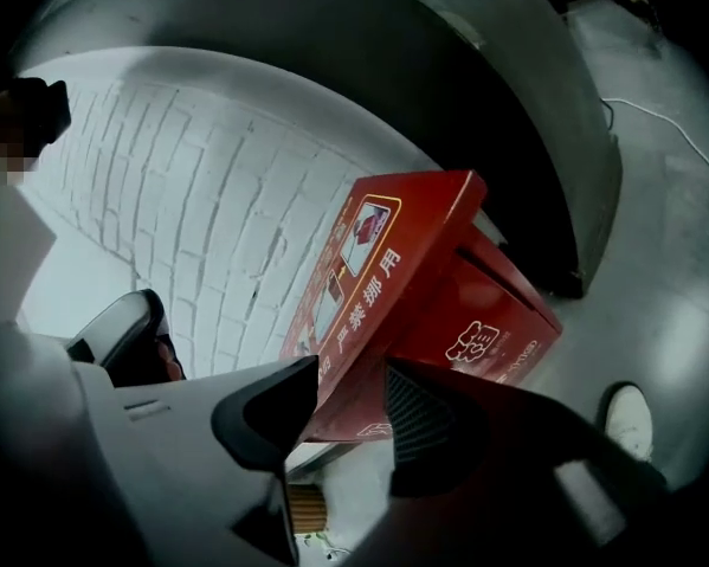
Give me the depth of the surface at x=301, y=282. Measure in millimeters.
365 millimeters
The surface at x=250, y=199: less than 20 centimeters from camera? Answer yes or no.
No
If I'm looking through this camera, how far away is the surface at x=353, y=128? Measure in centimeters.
23.2 centimeters
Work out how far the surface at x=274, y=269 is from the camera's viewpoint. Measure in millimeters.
339 millimeters
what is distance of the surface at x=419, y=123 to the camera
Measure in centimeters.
21.4 centimeters
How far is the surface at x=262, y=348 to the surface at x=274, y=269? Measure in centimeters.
23.0 centimeters
